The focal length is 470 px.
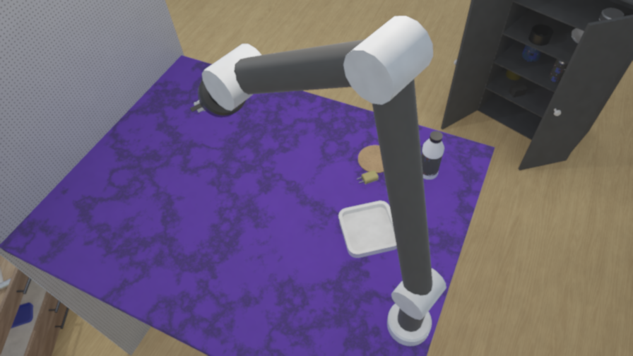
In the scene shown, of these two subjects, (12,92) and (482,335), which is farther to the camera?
(482,335)

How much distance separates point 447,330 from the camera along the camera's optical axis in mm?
1907

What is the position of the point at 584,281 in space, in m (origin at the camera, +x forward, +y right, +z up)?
(2.000, 1.144, -0.442)

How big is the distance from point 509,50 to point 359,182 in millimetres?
1593

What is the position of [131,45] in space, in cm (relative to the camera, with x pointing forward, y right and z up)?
(137.1, -54.1, 38.8)

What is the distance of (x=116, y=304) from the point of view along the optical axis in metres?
1.07

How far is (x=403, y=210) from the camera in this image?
0.66m

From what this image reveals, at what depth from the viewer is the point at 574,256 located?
2072 mm

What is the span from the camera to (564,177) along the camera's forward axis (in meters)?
2.32

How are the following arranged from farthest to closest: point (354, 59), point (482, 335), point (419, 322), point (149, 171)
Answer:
point (482, 335), point (149, 171), point (419, 322), point (354, 59)

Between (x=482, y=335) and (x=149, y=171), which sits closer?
(x=149, y=171)

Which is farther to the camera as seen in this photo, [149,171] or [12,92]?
[149,171]

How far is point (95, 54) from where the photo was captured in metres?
1.26

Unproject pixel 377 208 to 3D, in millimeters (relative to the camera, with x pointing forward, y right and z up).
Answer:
(1183, 154, -76)

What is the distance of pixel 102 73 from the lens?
4.276 ft

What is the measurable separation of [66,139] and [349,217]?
0.79m

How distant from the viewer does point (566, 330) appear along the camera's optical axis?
188.2 centimetres

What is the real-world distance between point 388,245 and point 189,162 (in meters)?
0.60

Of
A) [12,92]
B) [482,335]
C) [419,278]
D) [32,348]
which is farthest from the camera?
[482,335]

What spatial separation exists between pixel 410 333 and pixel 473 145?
1.899 ft

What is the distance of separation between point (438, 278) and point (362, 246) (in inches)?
11.85

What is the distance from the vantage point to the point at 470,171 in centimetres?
123.8

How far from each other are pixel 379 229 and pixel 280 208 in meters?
0.26
